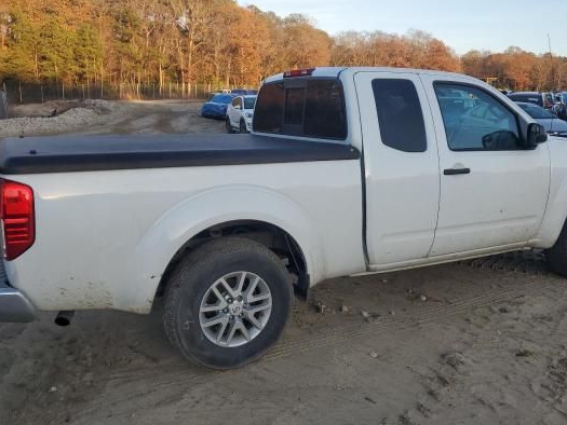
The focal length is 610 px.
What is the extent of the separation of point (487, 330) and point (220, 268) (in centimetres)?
219

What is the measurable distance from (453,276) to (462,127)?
167cm

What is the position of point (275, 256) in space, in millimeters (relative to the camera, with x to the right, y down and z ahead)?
(-51, 297, 4121)

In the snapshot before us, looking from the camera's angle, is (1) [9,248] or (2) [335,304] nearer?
(1) [9,248]

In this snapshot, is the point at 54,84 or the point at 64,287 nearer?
the point at 64,287

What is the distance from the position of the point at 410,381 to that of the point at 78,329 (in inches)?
102

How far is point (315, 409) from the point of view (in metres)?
3.54

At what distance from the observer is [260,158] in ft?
13.0

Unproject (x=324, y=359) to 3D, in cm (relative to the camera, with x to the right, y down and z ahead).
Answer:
(28, 102, 419)

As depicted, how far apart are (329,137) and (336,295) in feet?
5.06

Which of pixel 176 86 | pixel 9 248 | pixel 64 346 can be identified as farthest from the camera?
pixel 176 86

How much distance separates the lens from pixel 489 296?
212 inches

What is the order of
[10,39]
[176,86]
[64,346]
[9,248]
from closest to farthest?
[9,248] → [64,346] → [10,39] → [176,86]

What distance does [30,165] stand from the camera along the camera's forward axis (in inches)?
132

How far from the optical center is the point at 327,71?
4.84m

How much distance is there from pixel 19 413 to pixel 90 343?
93 cm

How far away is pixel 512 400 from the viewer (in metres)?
3.57

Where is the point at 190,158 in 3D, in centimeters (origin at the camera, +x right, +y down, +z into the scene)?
(-57, -33, 376)

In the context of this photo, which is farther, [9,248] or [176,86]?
[176,86]

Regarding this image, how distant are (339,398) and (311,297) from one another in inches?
71.4

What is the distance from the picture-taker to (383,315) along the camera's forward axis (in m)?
4.99

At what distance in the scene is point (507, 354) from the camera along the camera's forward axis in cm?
421

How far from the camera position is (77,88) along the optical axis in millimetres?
61795
